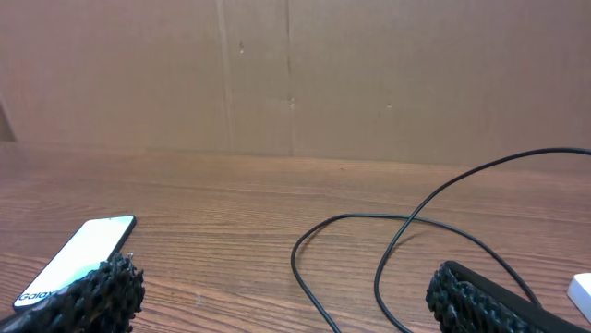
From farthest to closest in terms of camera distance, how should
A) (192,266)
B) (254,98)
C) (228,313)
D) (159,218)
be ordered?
1. (254,98)
2. (159,218)
3. (192,266)
4. (228,313)

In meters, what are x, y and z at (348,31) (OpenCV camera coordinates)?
(0.101, -0.240, 0.539)

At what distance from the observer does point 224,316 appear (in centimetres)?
29.7

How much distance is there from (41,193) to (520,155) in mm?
894

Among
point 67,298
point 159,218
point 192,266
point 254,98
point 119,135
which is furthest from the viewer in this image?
point 119,135

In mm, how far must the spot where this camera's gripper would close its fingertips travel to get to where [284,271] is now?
269

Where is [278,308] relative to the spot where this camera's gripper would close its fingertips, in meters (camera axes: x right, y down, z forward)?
(-0.014, 0.111, 0.209)

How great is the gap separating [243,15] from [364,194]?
15.95 inches

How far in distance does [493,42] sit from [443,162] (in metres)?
0.222

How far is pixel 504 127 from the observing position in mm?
535

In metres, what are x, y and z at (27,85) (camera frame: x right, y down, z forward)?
(-0.686, -0.205, 0.768)

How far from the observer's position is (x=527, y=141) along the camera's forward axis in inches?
21.07

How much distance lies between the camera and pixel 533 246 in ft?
1.199

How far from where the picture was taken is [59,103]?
76.4 centimetres

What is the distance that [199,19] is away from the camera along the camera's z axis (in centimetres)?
59.6

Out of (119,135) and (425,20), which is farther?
(119,135)

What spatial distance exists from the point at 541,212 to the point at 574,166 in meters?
0.191

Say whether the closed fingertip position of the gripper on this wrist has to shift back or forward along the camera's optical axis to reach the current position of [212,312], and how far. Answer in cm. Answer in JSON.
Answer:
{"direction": "forward", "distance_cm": 20.9}

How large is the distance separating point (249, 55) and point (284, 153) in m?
0.215

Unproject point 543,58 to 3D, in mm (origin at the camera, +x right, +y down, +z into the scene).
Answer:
(408, -173, 483)

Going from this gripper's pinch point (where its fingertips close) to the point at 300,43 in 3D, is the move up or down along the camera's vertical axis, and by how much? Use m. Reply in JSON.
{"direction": "up", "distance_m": 0.266}

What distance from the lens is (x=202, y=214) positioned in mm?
469

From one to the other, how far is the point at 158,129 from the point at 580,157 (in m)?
0.858

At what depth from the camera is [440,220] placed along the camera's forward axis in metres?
0.424

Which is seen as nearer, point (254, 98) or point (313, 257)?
point (313, 257)

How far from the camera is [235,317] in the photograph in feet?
0.972

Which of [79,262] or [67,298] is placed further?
[79,262]
